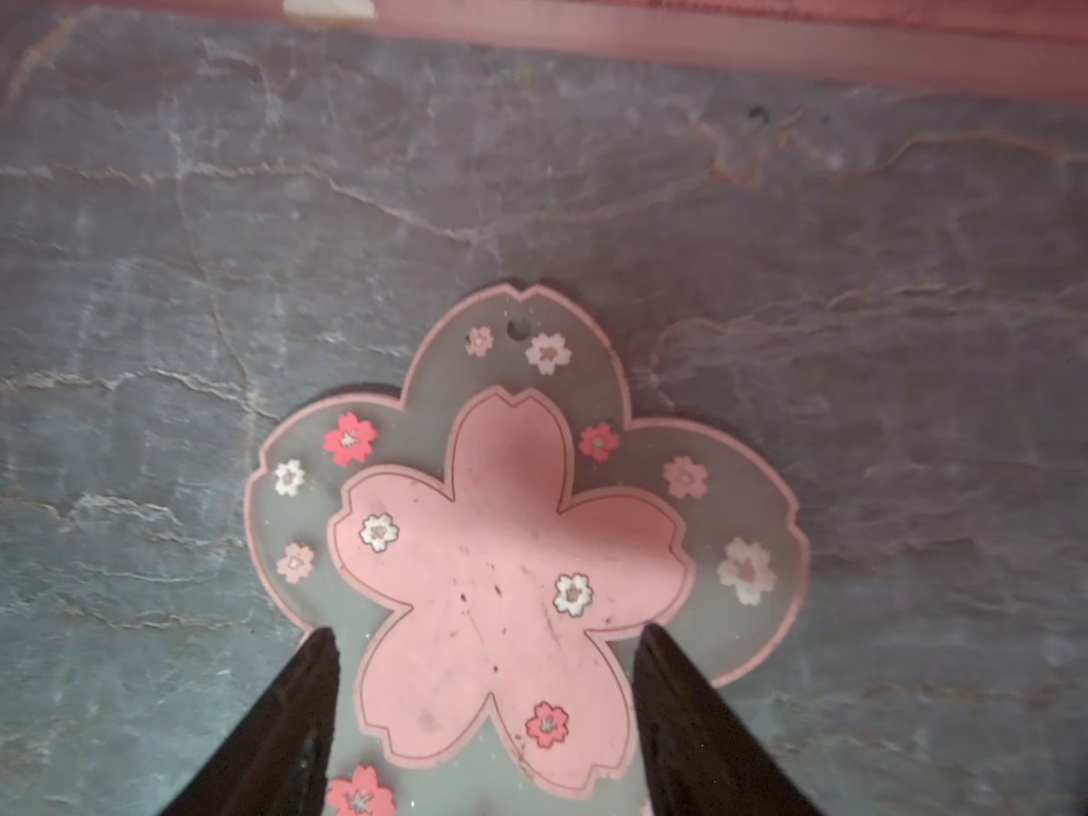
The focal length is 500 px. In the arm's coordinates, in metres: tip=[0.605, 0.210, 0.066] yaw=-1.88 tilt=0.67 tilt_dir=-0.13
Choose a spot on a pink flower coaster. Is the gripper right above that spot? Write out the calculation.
Pink flower coaster: at (508, 574)
Spot straight below the gripper: (503, 608)
Offset right in the image ≈ 0.000 m
Offset up in the image ≈ 0.009 m
Image right, in the arm's axes = (cos(yaw), sin(yaw)) = (cos(-1.88), sin(-1.88)) = (-0.304, -0.953)
Image up, in the arm's axes = (-sin(yaw), cos(yaw)) = (0.953, -0.304)
Move = offset right × image right + offset up × image up = 0.000 × (-0.304, -0.953) + 0.009 × (0.953, -0.304) = (0.009, -0.003) m
Target = tip + move = (0.605, 0.210) + (0.009, -0.003) = (0.614, 0.207) m
Distance to move = √(0.009² + (-0.003)²) = 0.009 m
Lined up (within 0.02 m)? 0.009 < 0.02, so yes
